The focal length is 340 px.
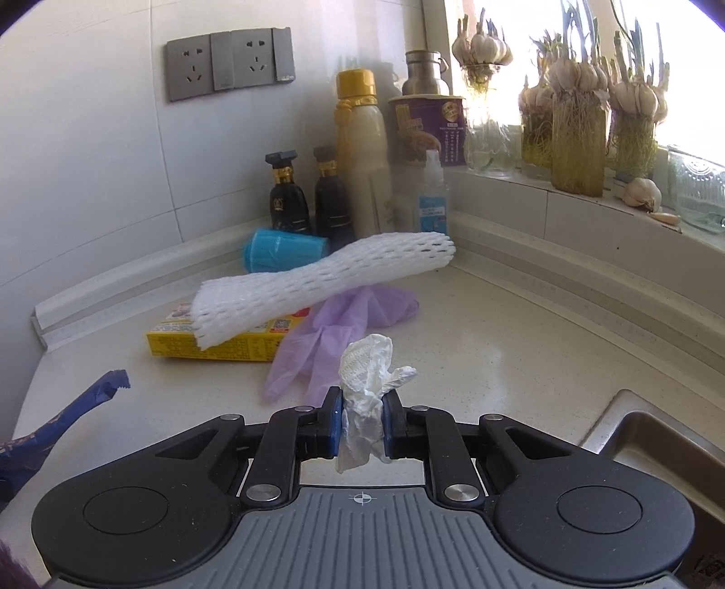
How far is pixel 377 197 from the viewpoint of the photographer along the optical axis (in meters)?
0.412

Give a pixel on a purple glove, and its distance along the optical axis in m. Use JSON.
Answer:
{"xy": [326, 340], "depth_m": 0.244}

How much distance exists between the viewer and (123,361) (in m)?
0.279

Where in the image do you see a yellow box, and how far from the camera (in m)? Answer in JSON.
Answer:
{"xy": [220, 350], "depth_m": 0.260}

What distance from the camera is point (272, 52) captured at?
333 mm

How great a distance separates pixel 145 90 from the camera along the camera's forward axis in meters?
0.276

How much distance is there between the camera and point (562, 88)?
0.224m

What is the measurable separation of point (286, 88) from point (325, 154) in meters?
0.123

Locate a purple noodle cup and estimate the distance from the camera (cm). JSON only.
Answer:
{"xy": [431, 127], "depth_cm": 39.3}

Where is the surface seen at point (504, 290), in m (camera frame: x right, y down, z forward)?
(0.147, -0.026, 0.338)

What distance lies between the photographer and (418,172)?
1.341ft

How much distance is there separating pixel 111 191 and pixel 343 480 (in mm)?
409

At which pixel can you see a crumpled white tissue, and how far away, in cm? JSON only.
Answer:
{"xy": [367, 367], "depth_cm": 12.1}

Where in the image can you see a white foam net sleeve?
(317, 281)

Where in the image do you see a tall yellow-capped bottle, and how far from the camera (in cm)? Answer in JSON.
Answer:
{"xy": [363, 154], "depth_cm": 38.7}

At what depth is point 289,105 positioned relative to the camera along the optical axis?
1.268ft

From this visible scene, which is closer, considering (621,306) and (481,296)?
(621,306)

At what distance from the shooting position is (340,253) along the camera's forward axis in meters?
0.274

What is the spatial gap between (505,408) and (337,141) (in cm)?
35.4

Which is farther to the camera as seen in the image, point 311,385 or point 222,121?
point 222,121

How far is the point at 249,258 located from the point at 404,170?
23.3 centimetres

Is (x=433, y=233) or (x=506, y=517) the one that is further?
(x=433, y=233)

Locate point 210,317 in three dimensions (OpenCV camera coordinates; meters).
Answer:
(-0.113, 0.002, 0.230)
